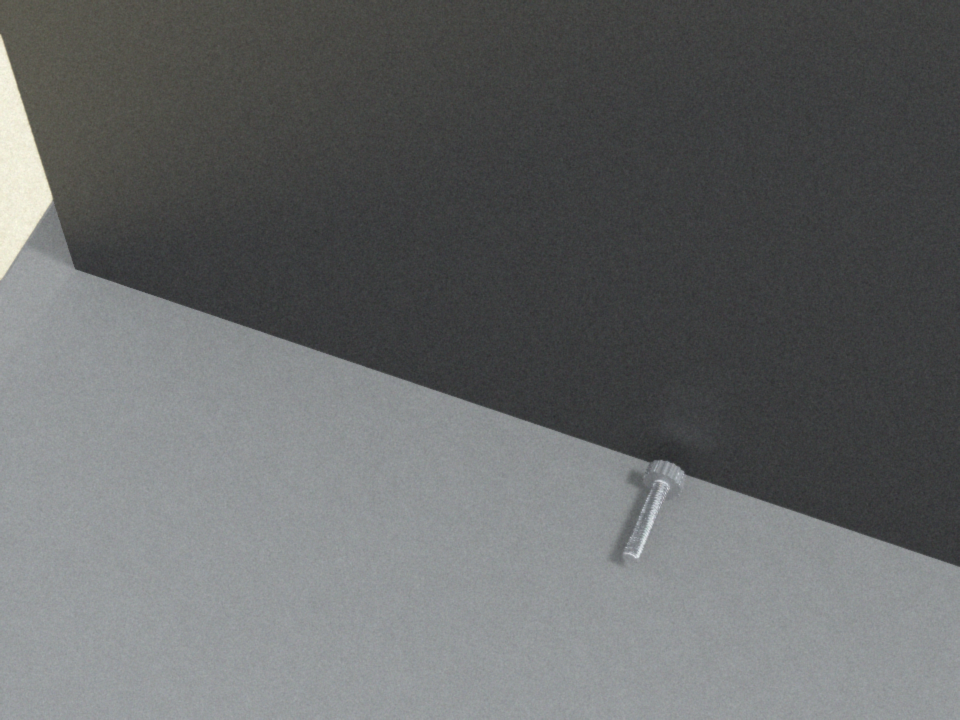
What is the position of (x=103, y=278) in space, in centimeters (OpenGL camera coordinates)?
(-7.5, 1.6, -28.0)

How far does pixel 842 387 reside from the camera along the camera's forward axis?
0.722ft

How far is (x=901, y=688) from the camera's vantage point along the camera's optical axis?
0.229 metres

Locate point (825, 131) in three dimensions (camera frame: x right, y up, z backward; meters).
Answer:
(0.045, 0.030, -0.184)

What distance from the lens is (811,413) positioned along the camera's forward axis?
22.8 centimetres

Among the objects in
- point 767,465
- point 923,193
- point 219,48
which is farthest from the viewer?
point 767,465

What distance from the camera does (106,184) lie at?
0.836ft

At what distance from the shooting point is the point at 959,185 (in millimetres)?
182

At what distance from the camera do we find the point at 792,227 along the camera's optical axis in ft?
0.652

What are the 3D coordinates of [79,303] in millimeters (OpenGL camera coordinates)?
(-78, 11, -276)

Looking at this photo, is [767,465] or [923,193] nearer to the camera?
[923,193]

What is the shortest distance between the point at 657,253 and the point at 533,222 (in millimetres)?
20

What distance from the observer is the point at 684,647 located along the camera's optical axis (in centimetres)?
23.3

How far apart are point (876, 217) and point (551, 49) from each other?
0.050m

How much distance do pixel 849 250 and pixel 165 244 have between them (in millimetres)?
128

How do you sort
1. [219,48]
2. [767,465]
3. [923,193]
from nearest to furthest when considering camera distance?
[923,193] < [219,48] < [767,465]

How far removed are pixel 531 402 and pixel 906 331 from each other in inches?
2.90

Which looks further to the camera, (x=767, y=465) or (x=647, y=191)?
(x=767, y=465)

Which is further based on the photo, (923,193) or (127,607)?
(127,607)

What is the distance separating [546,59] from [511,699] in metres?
0.102

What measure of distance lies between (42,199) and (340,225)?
968 mm

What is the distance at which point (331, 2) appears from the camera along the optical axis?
7.88 inches

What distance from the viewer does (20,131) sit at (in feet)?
3.899
